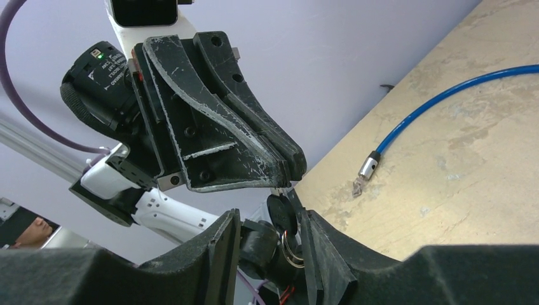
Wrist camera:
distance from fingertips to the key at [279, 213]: 0.7 centimeters
